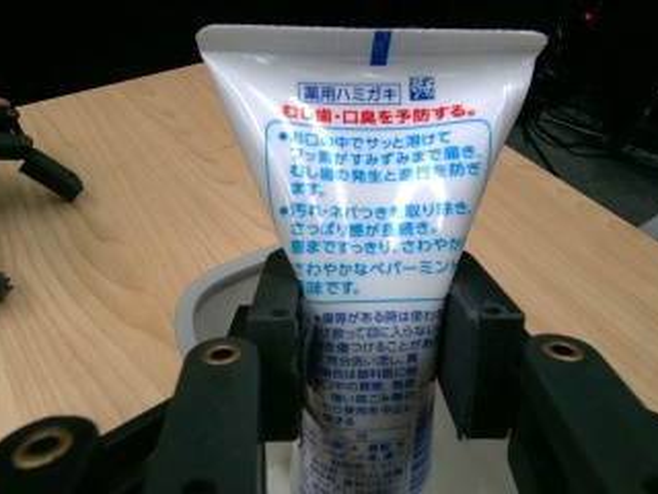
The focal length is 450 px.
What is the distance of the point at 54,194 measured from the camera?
34.2cm

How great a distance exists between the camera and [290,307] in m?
0.07

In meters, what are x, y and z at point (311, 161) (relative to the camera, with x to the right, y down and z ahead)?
(-0.003, -0.015, 0.076)

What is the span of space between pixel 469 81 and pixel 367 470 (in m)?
0.07

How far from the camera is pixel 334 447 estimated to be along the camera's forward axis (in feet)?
0.29

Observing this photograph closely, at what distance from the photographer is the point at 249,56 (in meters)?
0.07

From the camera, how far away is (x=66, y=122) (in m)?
0.41

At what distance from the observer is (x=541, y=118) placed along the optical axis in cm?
173.5

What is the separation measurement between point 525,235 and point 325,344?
0.997ft

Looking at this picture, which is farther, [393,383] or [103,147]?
[103,147]

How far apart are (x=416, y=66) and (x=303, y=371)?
55 mm

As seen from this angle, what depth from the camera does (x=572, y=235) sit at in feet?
1.14

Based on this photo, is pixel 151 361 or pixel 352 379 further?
pixel 151 361

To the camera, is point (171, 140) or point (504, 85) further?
point (171, 140)

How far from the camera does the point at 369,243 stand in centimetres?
7.8

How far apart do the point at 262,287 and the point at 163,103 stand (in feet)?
1.35

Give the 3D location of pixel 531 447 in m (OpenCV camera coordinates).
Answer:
(0.030, 0.030, 0.067)

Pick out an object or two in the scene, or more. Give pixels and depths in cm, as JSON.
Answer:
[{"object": "white toothpaste tube", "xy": [379, 206], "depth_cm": 7.7}]
